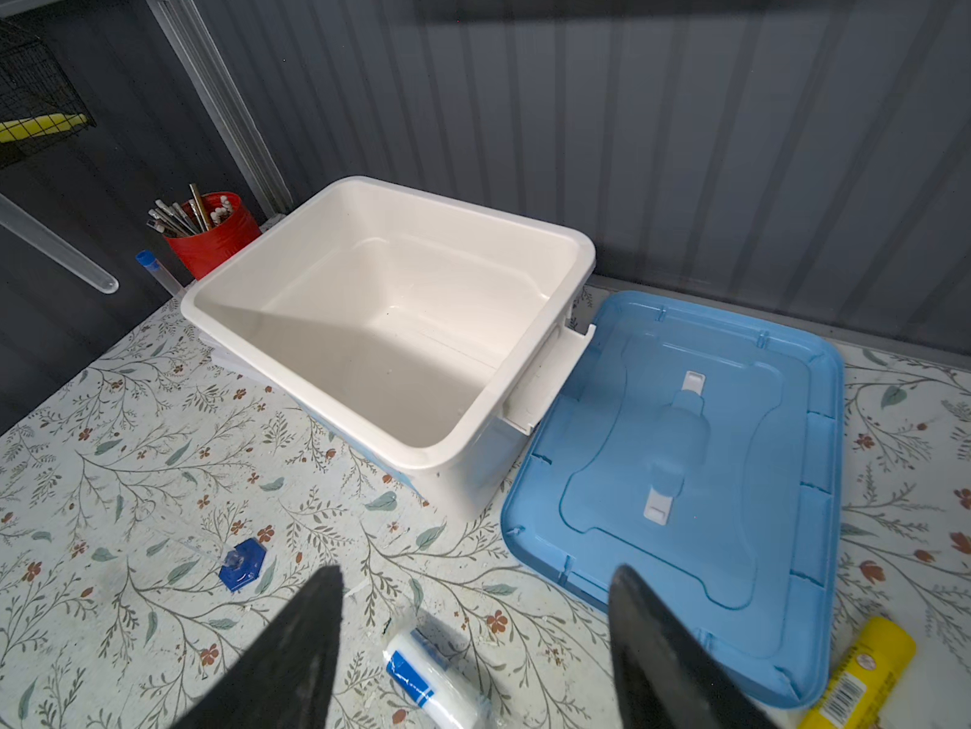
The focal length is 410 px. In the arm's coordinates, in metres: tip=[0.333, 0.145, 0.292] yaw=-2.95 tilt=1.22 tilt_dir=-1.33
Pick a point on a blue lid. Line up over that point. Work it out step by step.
Blue lid: at (677, 475)
Going straight down, the gripper lands at: (525, 706)
Offset right in the image: about 0.155 m
Offset up in the image: about 0.151 m
Image right, in the arm's axes = (cos(yaw), sin(yaw)) = (cos(-2.95), sin(-2.95)) = (-0.982, -0.190)
Image up, in the arm's axes = (-sin(yaw), cos(yaw)) = (0.190, -0.982)
Move = offset right * image right + offset up * image up = 0.155 * (-0.982, -0.190) + 0.151 * (0.190, -0.982) = (-0.124, -0.178) m
Target = tip + move = (0.333, 0.145) + (-0.124, -0.178) = (0.209, -0.033) m
Length of the move = sqrt((-0.124)^2 + (-0.178)^2) = 0.217 m
Lined up already (within 0.02 m)? 0.217 >= 0.02, so no
